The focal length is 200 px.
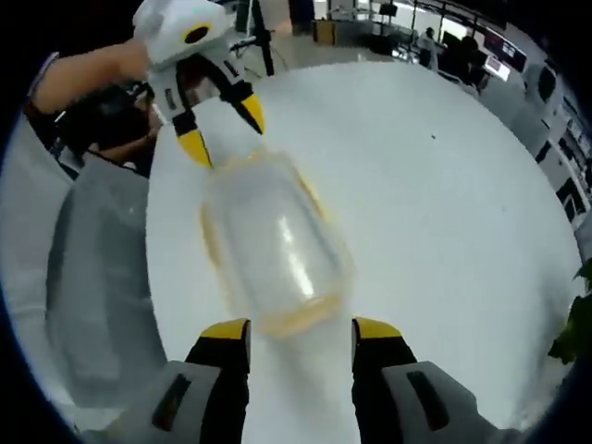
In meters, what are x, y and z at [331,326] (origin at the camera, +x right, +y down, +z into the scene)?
(0.036, 0.109, 0.192)

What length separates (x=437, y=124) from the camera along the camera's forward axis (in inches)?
13.32

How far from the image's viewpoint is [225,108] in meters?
0.43

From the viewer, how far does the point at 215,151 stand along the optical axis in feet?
1.12

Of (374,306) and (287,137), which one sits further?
(287,137)

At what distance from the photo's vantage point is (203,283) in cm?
22.8

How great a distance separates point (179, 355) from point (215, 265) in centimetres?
14.2

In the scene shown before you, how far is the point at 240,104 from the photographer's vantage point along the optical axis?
17.9cm

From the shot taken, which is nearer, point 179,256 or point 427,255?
point 427,255

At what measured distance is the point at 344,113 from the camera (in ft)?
1.18

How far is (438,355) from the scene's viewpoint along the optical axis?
5.98 inches

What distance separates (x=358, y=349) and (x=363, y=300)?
0.14m

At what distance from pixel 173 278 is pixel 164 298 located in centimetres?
3.5

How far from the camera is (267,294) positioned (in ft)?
0.71

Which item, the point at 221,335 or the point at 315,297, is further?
the point at 315,297

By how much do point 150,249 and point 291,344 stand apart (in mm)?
270

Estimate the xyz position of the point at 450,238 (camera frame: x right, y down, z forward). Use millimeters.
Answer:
(214, 16, 217)
